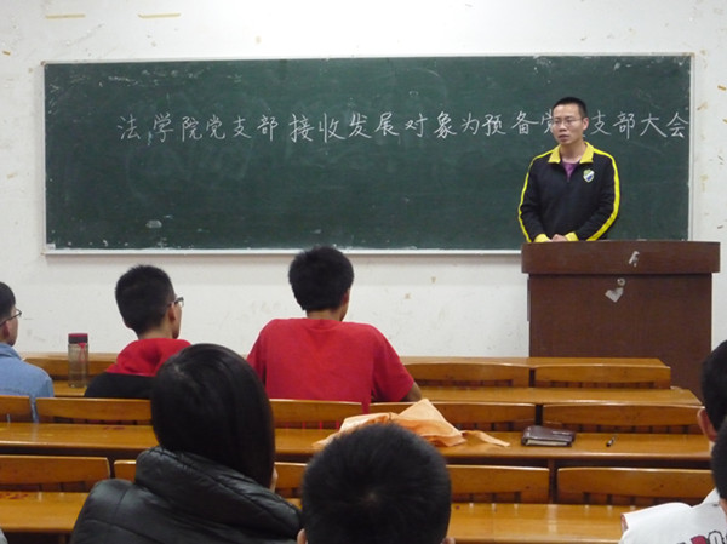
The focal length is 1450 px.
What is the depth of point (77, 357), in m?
5.03
